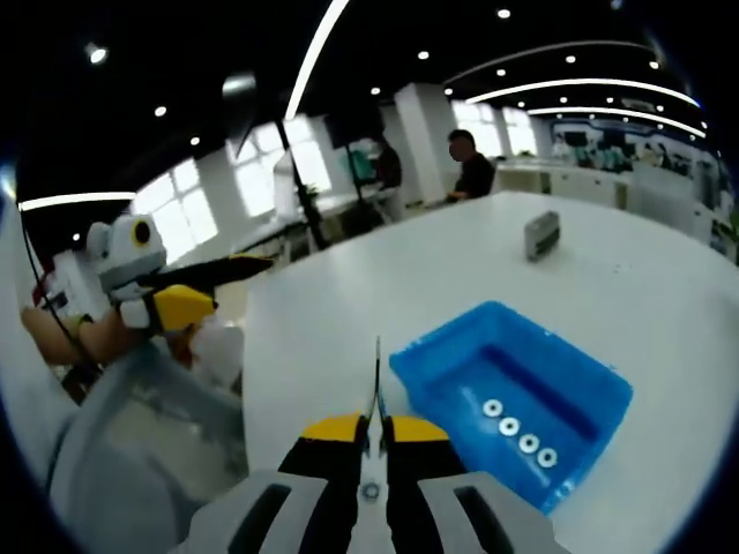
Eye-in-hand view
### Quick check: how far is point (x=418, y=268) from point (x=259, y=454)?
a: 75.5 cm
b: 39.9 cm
b: 39.9 cm

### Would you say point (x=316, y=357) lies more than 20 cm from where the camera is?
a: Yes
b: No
a: Yes

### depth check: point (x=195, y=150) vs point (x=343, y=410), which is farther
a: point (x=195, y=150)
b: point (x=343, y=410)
a: point (x=195, y=150)

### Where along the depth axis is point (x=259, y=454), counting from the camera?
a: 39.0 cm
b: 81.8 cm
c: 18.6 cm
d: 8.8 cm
c: 18.6 cm

